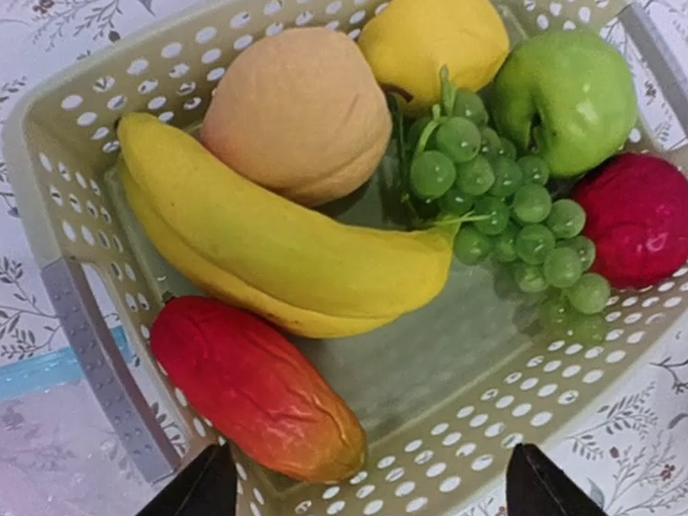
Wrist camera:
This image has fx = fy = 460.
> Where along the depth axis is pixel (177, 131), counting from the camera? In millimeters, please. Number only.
169
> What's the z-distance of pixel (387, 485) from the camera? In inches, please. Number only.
6.9
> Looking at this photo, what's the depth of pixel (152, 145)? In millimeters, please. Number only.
163
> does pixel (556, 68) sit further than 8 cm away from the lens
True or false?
true
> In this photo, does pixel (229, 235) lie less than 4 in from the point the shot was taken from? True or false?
false
